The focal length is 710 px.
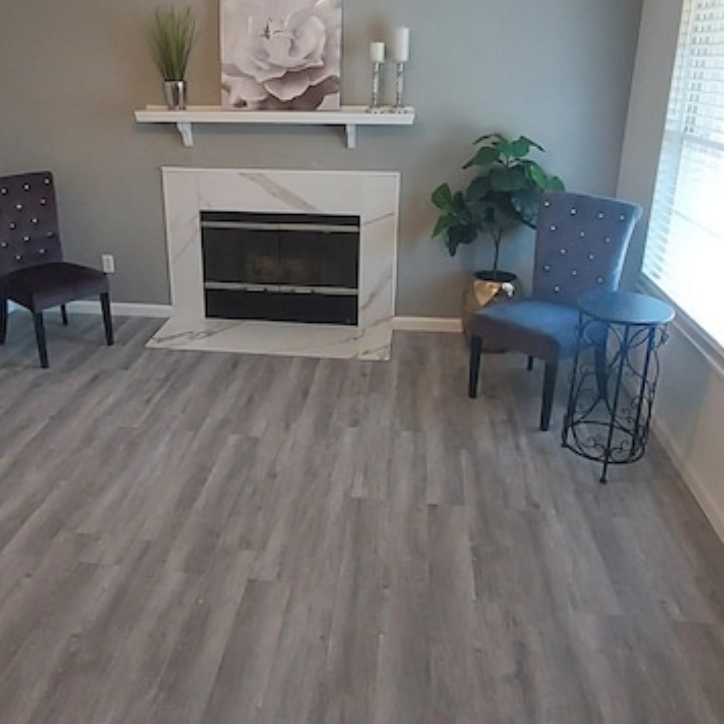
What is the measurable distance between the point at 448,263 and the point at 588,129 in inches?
42.3

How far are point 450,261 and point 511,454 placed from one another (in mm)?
1494

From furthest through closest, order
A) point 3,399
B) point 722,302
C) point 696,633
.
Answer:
point 3,399
point 722,302
point 696,633

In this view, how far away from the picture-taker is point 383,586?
240 cm

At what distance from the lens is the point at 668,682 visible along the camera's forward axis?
2.11m

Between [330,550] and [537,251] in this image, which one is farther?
[537,251]

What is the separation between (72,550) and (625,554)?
6.35 ft

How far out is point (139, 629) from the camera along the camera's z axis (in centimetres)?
218

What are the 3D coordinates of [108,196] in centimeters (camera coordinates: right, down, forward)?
(-159, -105, 427)

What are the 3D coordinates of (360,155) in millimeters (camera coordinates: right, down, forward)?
(-12, -1219, 4079)

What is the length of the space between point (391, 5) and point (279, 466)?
2.55 m

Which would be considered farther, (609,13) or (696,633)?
(609,13)

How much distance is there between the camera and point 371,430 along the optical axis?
3358 millimetres

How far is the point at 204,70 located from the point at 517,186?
1903 millimetres

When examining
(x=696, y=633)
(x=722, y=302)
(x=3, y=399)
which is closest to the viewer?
(x=696, y=633)

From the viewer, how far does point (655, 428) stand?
11.3 feet

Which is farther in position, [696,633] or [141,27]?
[141,27]

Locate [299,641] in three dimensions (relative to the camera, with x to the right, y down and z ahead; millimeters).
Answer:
(-191, 816, 2176)

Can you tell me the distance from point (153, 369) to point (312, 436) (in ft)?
3.77

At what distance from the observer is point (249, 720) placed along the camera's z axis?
6.32 ft

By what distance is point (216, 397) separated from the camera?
3.62 metres

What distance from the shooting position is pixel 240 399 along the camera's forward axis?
3606 mm

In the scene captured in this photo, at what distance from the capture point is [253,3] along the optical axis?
375 cm
